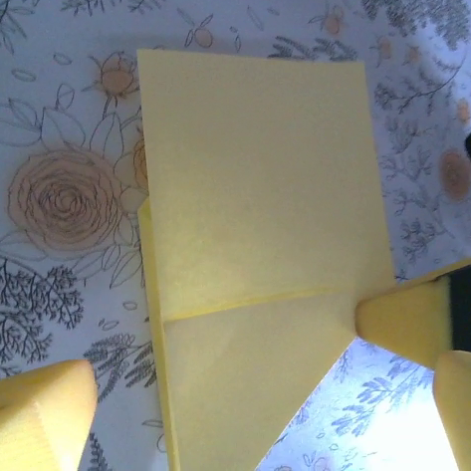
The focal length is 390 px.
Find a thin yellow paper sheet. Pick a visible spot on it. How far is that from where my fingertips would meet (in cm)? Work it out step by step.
Where the fingertips would meet: pixel (263, 374), depth ≈ 9.4 cm
Thin yellow paper sheet: pixel (265, 232), depth ≈ 16.2 cm
Ahead = object depth - fingertip depth = 16.2 - 9.4 = 6.8 cm
Right of the fingertips ≈ 0.2 cm
Down from the fingertips ≈ -3.4 cm
Total distance = √(ahead² + right² + down²) = √(6.8² + 0.2² + (-3.4)²) = 7.6 cm
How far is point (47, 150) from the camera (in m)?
0.142
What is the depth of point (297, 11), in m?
0.215
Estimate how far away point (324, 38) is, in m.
0.224
